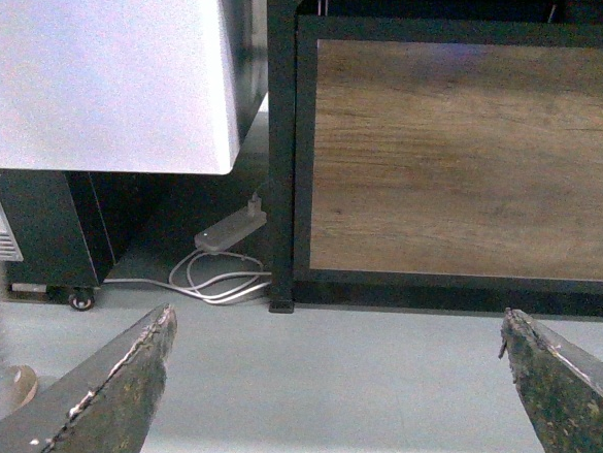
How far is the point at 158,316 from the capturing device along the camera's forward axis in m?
0.091

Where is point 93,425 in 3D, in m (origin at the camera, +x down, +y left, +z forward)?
(0.033, 0.035, 0.067)

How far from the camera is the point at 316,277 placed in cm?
79.1

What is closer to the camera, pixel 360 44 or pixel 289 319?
pixel 360 44

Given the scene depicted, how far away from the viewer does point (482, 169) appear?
0.648m

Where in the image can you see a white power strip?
(231, 228)

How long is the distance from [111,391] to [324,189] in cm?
62.3

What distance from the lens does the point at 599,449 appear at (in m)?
0.071

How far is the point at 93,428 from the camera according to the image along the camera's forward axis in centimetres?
6.7

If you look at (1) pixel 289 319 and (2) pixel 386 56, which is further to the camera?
(1) pixel 289 319

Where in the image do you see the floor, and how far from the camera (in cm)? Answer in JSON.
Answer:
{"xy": [333, 395], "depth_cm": 68.5}

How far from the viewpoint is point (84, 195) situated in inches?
30.14

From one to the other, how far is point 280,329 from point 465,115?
1.614ft

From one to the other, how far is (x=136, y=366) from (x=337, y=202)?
2.057ft

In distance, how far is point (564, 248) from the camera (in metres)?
0.719

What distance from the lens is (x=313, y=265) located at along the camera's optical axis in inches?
30.63

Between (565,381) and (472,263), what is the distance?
0.718 meters

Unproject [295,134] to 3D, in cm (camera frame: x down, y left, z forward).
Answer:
(-14.2, 0.9, 64.3)
